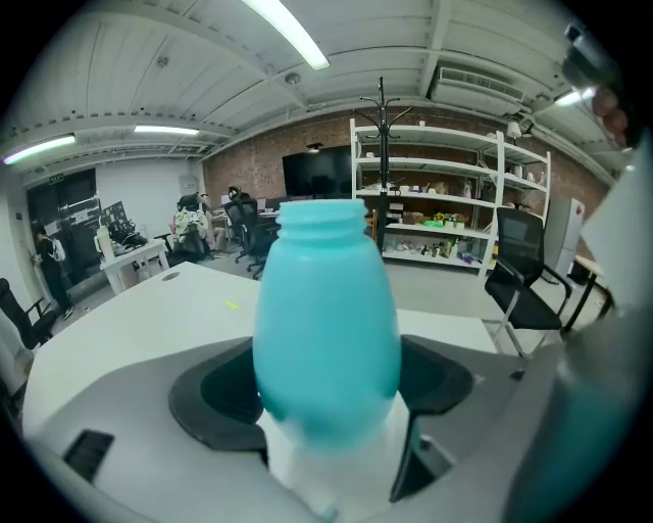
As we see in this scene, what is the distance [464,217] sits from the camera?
181.6 centimetres

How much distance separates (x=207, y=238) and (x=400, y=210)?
106.53 inches

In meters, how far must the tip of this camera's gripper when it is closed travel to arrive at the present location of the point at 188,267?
0.536

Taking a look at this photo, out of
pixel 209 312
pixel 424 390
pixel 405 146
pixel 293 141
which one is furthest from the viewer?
pixel 293 141

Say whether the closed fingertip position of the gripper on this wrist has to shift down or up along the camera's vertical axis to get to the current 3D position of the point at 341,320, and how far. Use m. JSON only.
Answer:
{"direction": "up", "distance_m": 0.034}

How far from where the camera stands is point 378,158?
1.695 metres

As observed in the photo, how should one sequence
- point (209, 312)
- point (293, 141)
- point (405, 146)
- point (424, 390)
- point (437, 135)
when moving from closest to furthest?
point (424, 390) → point (209, 312) → point (437, 135) → point (405, 146) → point (293, 141)

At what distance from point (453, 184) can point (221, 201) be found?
4.962 meters

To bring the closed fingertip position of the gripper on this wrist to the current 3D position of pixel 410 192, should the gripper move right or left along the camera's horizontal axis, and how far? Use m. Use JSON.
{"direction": "right", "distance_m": 1.102}

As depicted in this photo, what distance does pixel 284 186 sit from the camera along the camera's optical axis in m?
2.876

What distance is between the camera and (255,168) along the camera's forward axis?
2.954 m

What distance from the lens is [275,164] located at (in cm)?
277.7

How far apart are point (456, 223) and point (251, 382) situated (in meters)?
2.638

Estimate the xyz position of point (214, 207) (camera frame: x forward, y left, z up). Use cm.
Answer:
(382.8, 323.7, 158.7)

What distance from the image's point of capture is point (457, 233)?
1.701m

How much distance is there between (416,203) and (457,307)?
5.303 ft

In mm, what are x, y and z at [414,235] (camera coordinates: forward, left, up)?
(2242, -1434, 422)

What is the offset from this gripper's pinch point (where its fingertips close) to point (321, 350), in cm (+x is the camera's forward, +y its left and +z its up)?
(-6.1, 0.9, 2.3)

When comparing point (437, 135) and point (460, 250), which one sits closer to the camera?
point (437, 135)

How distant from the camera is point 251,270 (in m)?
2.117

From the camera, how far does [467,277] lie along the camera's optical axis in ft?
5.616

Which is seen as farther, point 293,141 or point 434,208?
point 293,141

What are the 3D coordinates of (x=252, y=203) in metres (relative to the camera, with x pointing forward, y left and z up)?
(1.702, 0.878, 0.704)

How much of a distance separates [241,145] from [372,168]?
3164 mm

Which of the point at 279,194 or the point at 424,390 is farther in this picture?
the point at 279,194

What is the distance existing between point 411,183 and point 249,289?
2617 mm

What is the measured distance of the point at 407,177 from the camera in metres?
2.033
